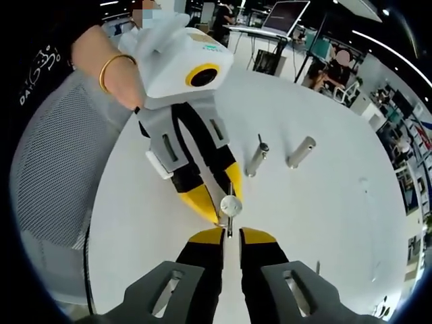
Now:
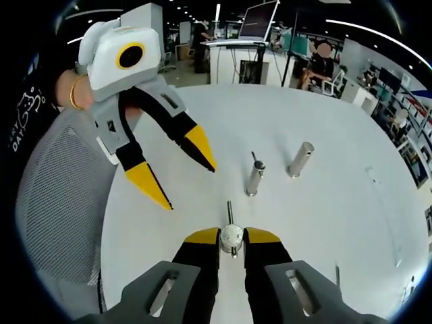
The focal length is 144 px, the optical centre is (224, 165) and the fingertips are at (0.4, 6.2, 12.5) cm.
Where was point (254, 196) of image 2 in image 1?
[252, 177]
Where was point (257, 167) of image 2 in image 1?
[262, 148]
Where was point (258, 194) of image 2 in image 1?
[256, 176]
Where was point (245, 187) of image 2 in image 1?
[245, 168]
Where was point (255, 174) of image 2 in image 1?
[258, 155]
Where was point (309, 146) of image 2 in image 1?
[311, 142]
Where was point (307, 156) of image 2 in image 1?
[308, 149]
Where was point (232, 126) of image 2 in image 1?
[243, 109]
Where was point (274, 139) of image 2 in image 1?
[280, 129]
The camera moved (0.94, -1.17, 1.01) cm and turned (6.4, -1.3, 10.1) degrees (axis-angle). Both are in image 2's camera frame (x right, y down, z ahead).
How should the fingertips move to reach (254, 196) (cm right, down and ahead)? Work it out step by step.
Same point in image 1: (252, 177)
Lens distortion: small
Corrected for the turn = (252, 177) rotated by (-6.4, 1.3, -10.1) degrees = (259, 188)
Disparity in y = 188 − 196 = -8 px, too small to triangulate
Depth by eye ≈ 20.0 cm
Right of the camera ≈ 4.2 cm
Down from the camera ≈ 4.6 cm
Offset = (right, down, depth) − fingertips = (4.2, 4.6, 20.0) − (0.4, 6.2, 12.5) = (3.8, -1.6, 7.5) cm
If I closed now, would that point be between the fingertips? no
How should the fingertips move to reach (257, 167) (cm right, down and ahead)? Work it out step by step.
Same point in image 1: (262, 148)
Lens distortion: small
Corrected for the turn = (262, 148) rotated by (-6.4, 1.3, -10.1) degrees = (263, 157)
Disparity in y = 157 − 167 = -10 px
Pixels from centre = 157 − 165 = -8 px
Depth = (focal length × move down − pixels from centre × move ahead) / disparity = (144 × (-1.17) − (-8) × 1.01) / (-10) = (-168.48 − (-8.08)) / (-10) = -160.4 / (-10) = 16.0 cm
Right of the camera = (x − centre x) × depth / focal length = (257 − 224) × 16.0 / 144 = 3.7 cm
Down from the camera = (y − centre y) × depth / focal length = (167 − 165) × 16.0 / 144 = 0.2 cm
Offset = (right, down, depth) − fingertips = (3.7, 0.2, 16.0) − (0.4, 6.2, 12.5) = (3.3, -6.0, 3.5) cm
If I closed now, would that point be between the fingertips? no
